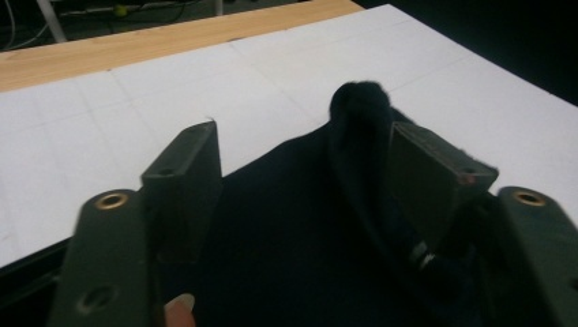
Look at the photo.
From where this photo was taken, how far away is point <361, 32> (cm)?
The z-distance from the camera to point <361, 32> is 38.4cm.
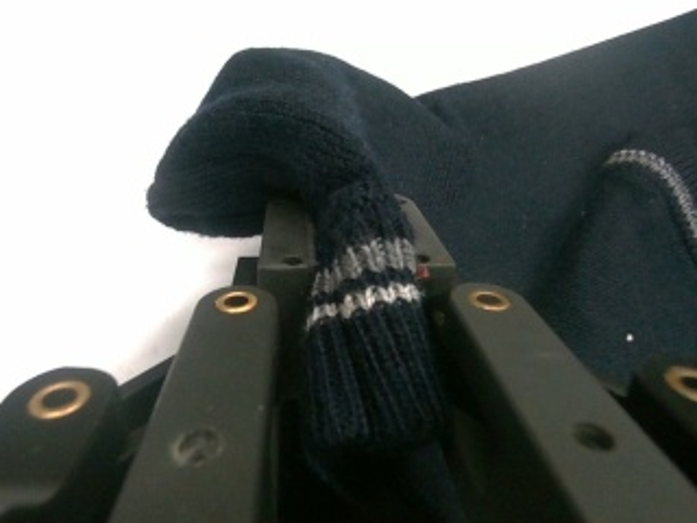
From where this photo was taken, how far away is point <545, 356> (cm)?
The z-distance from the camera to point <545, 356> is 6.5cm.
